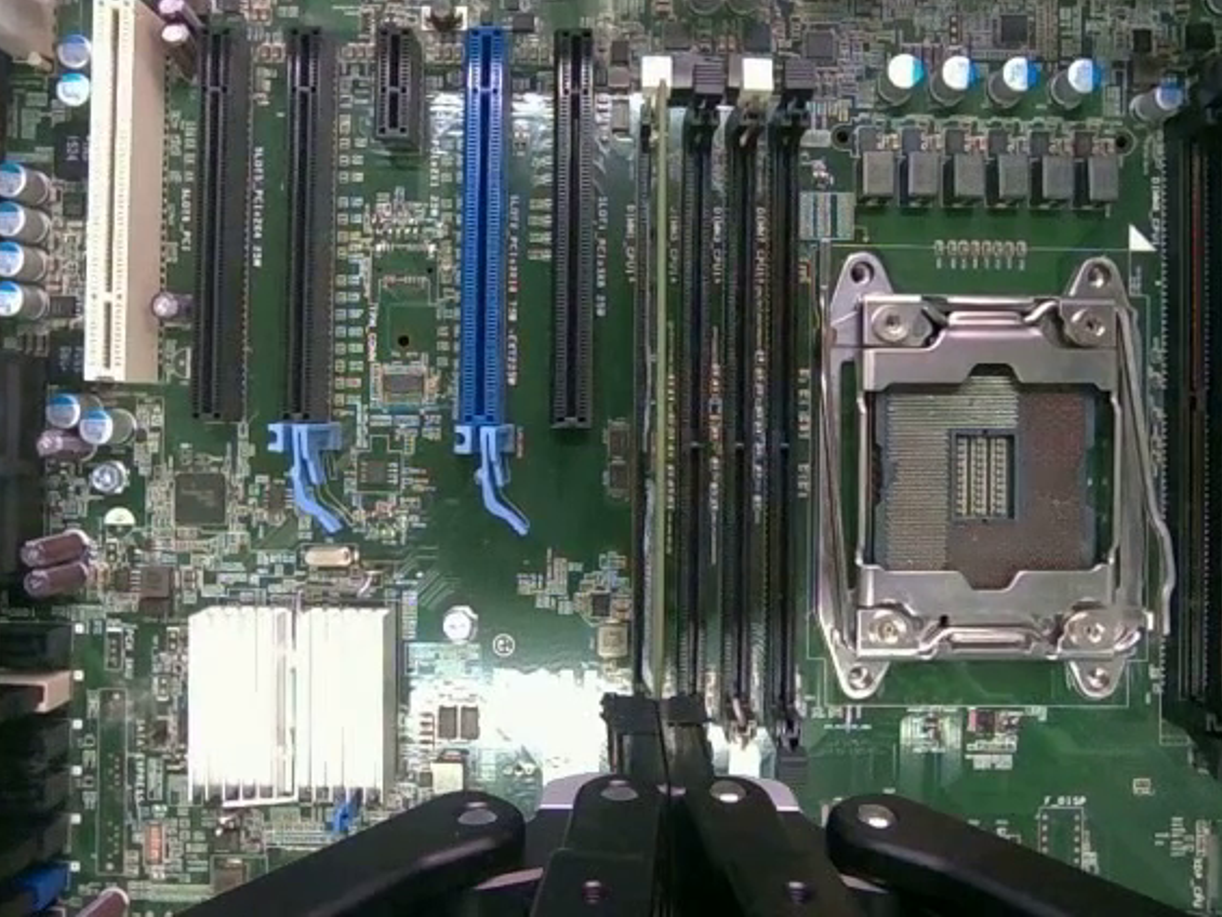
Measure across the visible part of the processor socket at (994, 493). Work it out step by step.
Actual span ~ 8.3 cm
Endpoints: (994, 297), (994, 658)
Apparent span = 658 - 297 = 361 px
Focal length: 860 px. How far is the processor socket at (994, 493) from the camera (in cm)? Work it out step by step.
Distance from the camera = focal length * actual span / apparent span = 860 * 8.3 / 361 = 19.8 cm
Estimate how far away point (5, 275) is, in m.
0.192
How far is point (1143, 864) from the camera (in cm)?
19.8
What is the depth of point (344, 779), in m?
0.190
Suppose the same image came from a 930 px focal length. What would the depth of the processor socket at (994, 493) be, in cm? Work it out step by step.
Distance from the camera = focal length * actual span / apparent span = 930 * 8.3 / 361 = 21.4 cm
